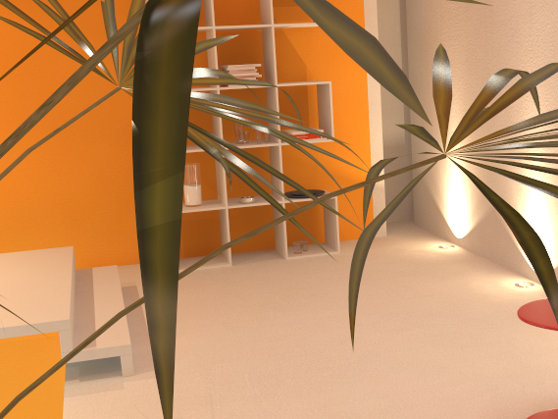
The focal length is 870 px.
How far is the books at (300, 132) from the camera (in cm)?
606.9
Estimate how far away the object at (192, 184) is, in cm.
595.6
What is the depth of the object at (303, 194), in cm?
618.8
